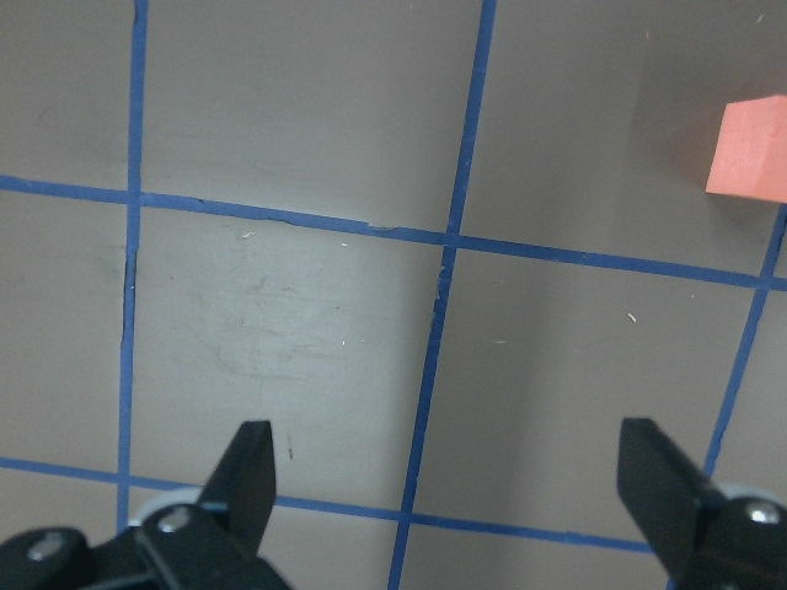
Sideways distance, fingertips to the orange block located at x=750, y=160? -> Estimate: 21.0 cm to the right.
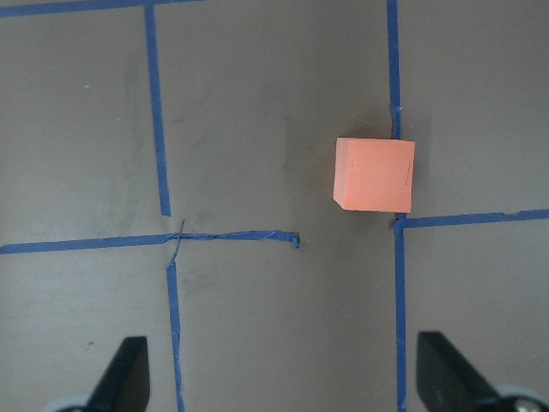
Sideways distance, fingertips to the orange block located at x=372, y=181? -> Estimate: 9.6 cm to the right.
